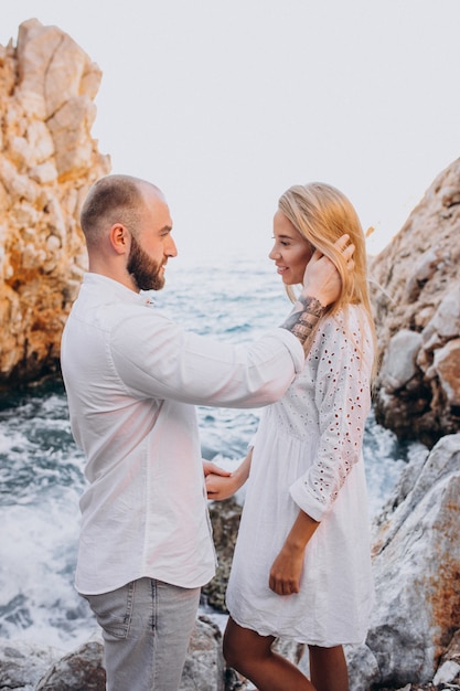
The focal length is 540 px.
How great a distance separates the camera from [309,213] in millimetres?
2268

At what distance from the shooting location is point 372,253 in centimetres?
1196

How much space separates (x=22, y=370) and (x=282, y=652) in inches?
454

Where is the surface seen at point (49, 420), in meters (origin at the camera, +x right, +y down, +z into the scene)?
(-4.08, 1.68, 12.09)

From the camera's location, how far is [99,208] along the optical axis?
1.92 meters

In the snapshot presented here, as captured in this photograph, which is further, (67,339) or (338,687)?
(338,687)

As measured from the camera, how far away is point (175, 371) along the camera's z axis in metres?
1.65

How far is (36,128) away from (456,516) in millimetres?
13725

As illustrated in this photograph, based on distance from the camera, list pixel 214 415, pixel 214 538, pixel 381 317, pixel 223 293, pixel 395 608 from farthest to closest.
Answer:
pixel 223 293, pixel 214 415, pixel 381 317, pixel 214 538, pixel 395 608

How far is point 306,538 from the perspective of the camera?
7.00 ft

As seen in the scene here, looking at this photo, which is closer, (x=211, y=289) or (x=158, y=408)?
(x=158, y=408)

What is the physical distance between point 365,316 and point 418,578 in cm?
172

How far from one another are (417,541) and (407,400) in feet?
18.3

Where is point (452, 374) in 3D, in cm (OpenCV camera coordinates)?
(301, 39, 723)

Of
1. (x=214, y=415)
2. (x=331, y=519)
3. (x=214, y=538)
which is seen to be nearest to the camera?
(x=331, y=519)

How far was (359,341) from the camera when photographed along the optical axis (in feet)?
7.17

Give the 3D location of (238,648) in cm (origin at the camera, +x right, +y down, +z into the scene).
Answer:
(4, 130, 230)

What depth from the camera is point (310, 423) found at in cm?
226

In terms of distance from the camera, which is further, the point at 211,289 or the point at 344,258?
the point at 211,289

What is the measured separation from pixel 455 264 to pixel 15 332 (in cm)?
1010

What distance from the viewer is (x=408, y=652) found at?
286 cm

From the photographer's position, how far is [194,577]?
1.91 metres

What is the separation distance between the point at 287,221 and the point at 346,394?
0.81m
